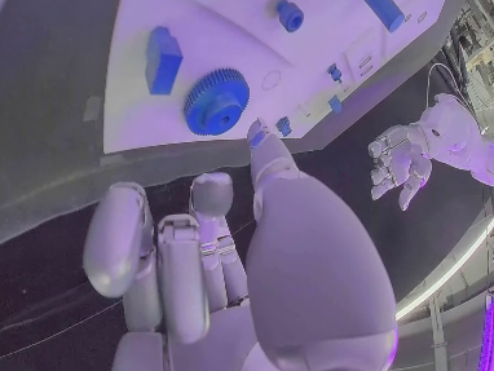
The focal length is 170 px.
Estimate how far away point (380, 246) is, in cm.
95.9
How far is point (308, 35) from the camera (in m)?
0.113
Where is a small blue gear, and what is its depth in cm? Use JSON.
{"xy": [217, 101], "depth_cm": 12.6}
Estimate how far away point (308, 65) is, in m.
0.169
